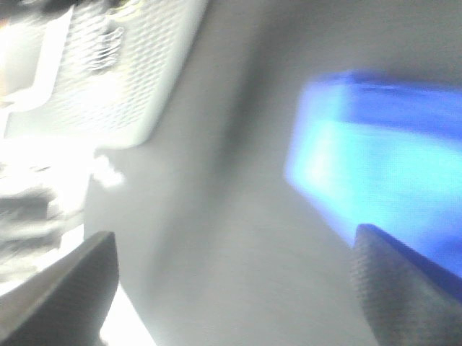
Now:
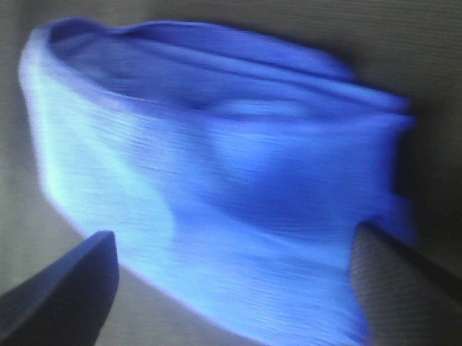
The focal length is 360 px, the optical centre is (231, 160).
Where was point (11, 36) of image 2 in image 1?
[273, 66]
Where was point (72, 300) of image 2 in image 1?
on the gripper
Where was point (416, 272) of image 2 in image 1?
on the gripper
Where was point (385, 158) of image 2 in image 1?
out of view
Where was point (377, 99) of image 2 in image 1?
out of view
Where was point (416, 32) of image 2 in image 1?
out of view
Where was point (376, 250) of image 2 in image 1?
on the gripper
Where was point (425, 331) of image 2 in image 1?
on the gripper
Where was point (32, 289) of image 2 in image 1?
on the gripper
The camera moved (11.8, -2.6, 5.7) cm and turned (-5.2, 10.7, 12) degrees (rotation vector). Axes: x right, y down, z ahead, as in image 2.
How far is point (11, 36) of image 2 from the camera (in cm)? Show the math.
Same point in image 1: (273, 66)
Lens distortion: small
Corrected for the turn = (273, 66) rotated by (5.2, -10.7, -12) degrees = (182, 30)
Shift in x = 182 - 11 = 171 px
Pixels from centre = 182 - 231 = -49 px
Depth = (focal length * move right - pixels from centre * move ahead) / shift = (360 * 11.8 - (-49) * 5.7) / 171 = (4248 - (-279.3)) / 171 = 4527.3 / 171 = 26.5 cm
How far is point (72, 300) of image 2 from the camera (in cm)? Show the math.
Same point in image 1: it moves with the camera, so can't triangulate
Estimated depth ≈ 8.9 cm
